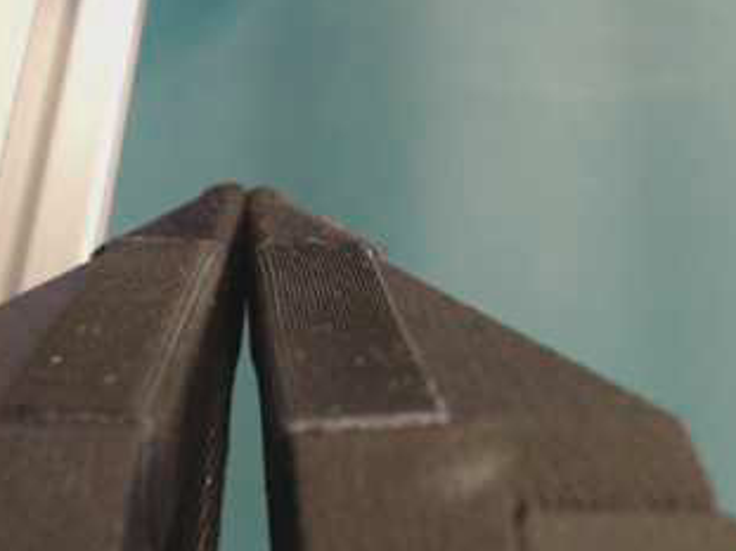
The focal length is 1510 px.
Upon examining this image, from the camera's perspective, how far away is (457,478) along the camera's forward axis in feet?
0.302

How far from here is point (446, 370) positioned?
106 millimetres

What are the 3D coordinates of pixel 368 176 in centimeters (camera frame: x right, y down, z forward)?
(0.0, -2.1, 32.5)

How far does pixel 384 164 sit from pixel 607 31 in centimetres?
7.0

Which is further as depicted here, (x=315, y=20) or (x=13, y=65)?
(x=315, y=20)

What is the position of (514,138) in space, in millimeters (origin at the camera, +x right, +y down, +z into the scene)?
(33, -31, 337)

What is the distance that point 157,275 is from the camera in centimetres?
12.9

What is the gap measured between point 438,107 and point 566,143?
0.030 metres

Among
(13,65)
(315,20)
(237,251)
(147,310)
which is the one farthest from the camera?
(315,20)

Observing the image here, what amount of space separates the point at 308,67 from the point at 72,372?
0.778ft

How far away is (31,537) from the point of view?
0.294 feet

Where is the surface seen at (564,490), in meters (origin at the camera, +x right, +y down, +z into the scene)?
(0.012, 0.013, 0.092)

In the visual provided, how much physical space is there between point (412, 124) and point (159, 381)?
0.233 meters

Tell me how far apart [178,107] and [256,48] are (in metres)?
0.025

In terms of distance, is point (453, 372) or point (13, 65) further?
point (13, 65)

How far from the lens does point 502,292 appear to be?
316 millimetres

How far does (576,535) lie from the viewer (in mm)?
91

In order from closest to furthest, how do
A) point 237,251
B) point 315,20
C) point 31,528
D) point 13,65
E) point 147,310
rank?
point 31,528 < point 147,310 < point 237,251 < point 13,65 < point 315,20

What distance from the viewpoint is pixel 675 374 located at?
1.030 feet

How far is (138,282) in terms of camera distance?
0.416 ft

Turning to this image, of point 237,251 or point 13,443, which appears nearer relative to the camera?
point 13,443

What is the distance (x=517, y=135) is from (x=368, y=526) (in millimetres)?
254

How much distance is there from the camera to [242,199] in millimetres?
157
